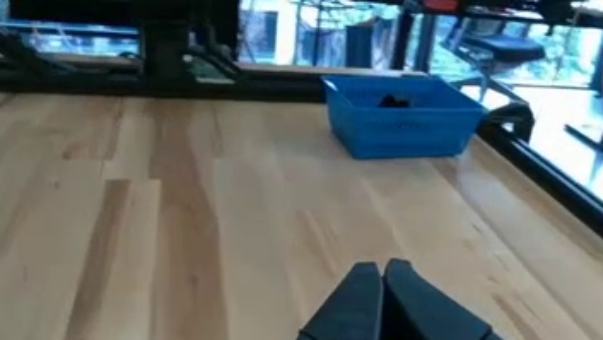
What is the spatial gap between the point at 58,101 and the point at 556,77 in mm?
3747

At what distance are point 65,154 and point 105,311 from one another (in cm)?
23.3

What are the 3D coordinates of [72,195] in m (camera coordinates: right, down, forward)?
(-0.178, 0.020, 0.445)

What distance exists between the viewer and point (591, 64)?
3725 millimetres

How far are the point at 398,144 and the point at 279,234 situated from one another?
20.1cm

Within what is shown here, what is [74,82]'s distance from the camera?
2.172 feet

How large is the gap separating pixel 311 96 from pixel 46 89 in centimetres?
31.2

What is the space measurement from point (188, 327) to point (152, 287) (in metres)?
0.044

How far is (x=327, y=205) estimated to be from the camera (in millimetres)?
466

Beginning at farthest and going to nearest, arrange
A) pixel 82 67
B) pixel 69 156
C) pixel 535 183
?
pixel 82 67 > pixel 535 183 > pixel 69 156

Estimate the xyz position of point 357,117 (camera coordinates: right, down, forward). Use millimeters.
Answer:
(56, -51, 540)

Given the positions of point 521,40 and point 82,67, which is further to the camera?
point 521,40

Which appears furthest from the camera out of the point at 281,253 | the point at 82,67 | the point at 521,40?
the point at 521,40

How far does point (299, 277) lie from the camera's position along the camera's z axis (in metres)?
0.371

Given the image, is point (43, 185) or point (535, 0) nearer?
point (43, 185)

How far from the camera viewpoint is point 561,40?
3620mm

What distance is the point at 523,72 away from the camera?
371.8 cm

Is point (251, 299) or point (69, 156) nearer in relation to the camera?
point (251, 299)

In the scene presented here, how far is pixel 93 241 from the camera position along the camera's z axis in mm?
390

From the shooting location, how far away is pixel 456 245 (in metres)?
0.424

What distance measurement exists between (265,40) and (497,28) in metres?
1.504

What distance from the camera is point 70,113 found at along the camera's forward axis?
0.608 meters

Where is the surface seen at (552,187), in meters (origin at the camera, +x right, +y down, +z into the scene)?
(0.244, 0.017, 0.525)
